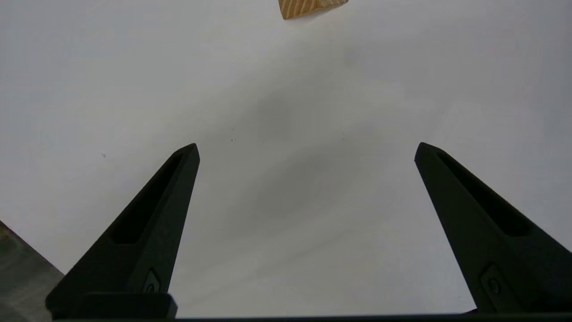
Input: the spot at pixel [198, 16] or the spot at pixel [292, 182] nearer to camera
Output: The spot at pixel [198, 16]
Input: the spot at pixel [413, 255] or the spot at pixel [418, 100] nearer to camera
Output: The spot at pixel [418, 100]
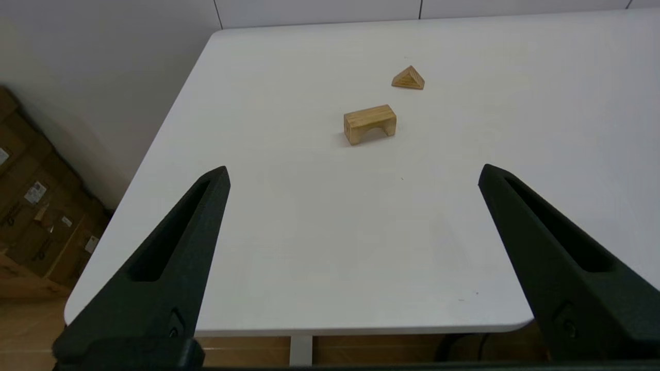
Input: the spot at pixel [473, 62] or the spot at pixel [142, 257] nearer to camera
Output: The spot at pixel [142, 257]
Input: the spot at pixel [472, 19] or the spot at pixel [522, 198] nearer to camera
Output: The spot at pixel [522, 198]
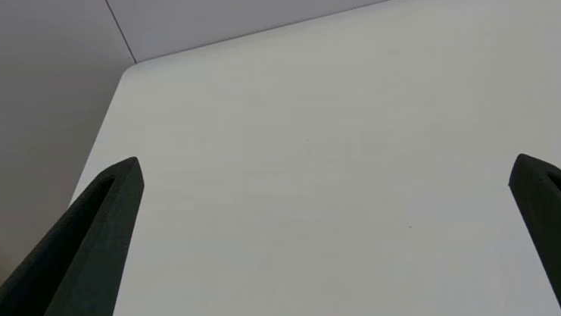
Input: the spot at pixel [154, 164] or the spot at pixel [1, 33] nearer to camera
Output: The spot at pixel [154, 164]
